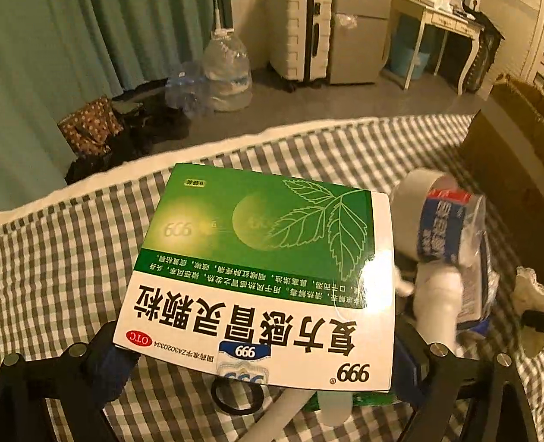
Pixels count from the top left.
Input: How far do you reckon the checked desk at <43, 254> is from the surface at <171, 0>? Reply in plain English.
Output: The checked desk at <43, 254> and the surface at <171, 0> sit about 67.5 inches from each other.
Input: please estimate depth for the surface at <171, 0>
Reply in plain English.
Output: In this image, the depth of the surface at <171, 0> is roughly 44.5 inches.
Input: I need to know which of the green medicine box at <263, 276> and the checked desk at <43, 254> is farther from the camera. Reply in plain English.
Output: Between the green medicine box at <263, 276> and the checked desk at <43, 254>, the object deeper in the scene is the checked desk.
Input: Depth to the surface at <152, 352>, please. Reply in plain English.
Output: As far as I can tell, the surface at <152, 352> is 2.7 inches from the camera.
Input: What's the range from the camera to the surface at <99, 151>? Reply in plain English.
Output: From where the picture was taken, the surface at <99, 151> is about 42.9 inches away.
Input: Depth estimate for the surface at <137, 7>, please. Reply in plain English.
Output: The estimated depth of the surface at <137, 7> from the camera is 42.4 inches.
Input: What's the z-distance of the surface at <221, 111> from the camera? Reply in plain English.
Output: The camera sees the surface at <221, 111> at a depth of 52.8 inches.
